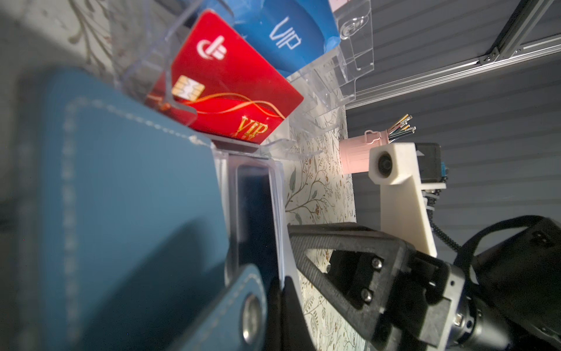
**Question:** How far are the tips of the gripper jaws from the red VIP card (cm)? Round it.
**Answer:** 9

